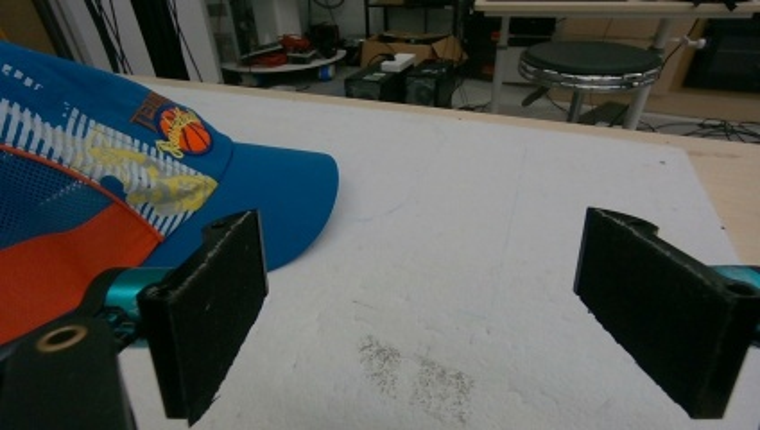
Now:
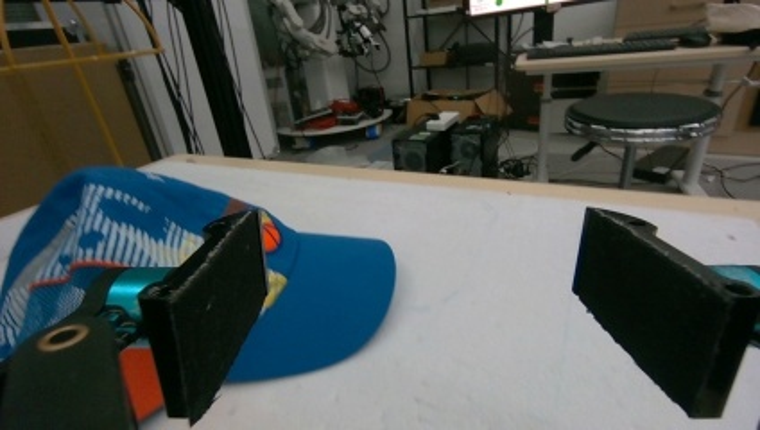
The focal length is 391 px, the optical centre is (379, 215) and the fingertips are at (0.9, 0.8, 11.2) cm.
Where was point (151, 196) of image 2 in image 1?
[45, 74]
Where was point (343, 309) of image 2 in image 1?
[280, 216]
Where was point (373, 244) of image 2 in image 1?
[317, 157]
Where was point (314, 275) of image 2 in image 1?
[250, 181]
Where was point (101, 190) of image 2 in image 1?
out of view
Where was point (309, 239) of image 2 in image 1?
[245, 148]
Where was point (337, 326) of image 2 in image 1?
[274, 233]
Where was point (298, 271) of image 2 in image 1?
[231, 176]
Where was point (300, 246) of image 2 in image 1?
[234, 152]
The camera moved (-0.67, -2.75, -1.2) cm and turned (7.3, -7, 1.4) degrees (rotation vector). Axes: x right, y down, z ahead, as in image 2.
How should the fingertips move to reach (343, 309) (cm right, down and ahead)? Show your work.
Match in image 1: (280, 216)
Lens distortion: small
Without the rotation = (280, 216) rotated by (-7.3, 7, -1.4) degrees = (330, 267)
Shift in y = 267 − 309 = -42 px
Pixels from centre = 267 − 215 = 52 px
Depth = (focal length × move down − pixels from centre × move ahead) / shift = (391 × (-2.75) − 52 × (-1.2)) / (-42) = (-1075.25 − (-62.4)) / (-42) = -1012.85 / (-42) = 24.1 cm
Right of the camera = (x − centre x) × depth / focal length = (343 − 379) × 24.1 / 391 = -2.2 cm
Down from the camera = (y − centre y) × depth / focal length = (309 − 215) × 24.1 / 391 = 5.8 cm
Offset = (right, down, depth) − fingertips = (-2.2, 5.8, 24.1) − (0.9, 0.8, 11.2) = (-3.1, 5.0, 12.9) cm
Is that point where the fingertips would close? no
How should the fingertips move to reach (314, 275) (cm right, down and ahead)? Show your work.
Match in image 1: (250, 181)
Lens distortion: small
Without the rotation = (250, 181) rotated by (-7.3, 7, -1.4) degrees = (301, 234)
Shift in y = 234 − 275 = -41 px
Pixels from centre = 234 − 215 = 19 px
Depth = (focal length × move down − pixels from centre × move ahead) / shift = (391 × (-2.75) − 19 × (-1.2)) / (-41) = (-1075.25 − (-22.8)) / (-41) = -1052.45 / (-41) = 25.7 cm
Right of the camera = (x − centre x) × depth / focal length = (314 − 379) × 25.7 / 391 = -4.3 cm
Down from the camera = (y − centre y) × depth / focal length = (275 − 215) × 25.7 / 391 = 3.9 cm
Offset = (right, down, depth) − fingertips = (-4.3, 3.9, 25.7) − (0.9, 0.8, 11.2) = (-5.2, 3.1, 14.5) cm
Is that point where the fingertips would close? no
